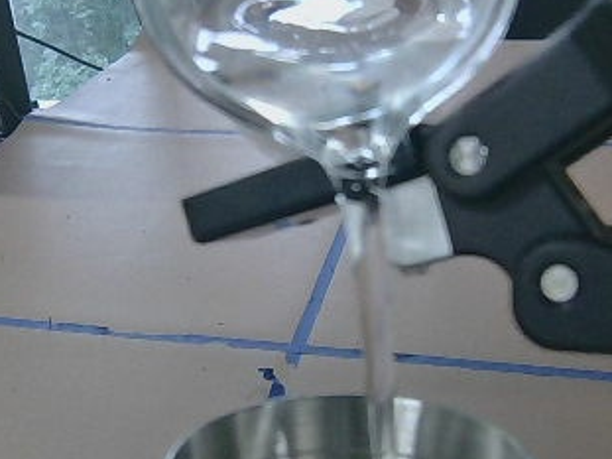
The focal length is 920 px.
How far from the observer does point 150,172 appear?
88.0 centimetres

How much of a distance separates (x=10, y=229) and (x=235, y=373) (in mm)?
306

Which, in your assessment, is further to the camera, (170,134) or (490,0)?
(170,134)

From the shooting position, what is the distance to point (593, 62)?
5.83 inches

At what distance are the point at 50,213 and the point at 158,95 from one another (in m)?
0.34

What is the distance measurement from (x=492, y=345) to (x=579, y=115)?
45.0cm

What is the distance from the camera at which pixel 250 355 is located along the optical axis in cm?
58.4

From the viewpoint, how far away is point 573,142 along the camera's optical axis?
15.3cm

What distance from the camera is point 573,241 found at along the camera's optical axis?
159mm

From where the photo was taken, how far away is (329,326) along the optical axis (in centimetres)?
61.4

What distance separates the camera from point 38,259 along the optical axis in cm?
72.0

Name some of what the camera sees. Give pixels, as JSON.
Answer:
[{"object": "thin clear stream", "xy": [374, 335]}]

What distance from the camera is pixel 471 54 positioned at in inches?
7.06

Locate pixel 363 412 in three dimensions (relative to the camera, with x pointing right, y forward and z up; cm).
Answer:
(1.6, 25.8, -5.2)

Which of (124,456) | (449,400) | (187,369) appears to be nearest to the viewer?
(124,456)

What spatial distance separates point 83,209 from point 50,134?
8.55 inches

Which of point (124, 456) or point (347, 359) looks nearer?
point (124, 456)

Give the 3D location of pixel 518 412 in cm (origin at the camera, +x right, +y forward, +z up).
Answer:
(12.1, 52.0, -10.4)
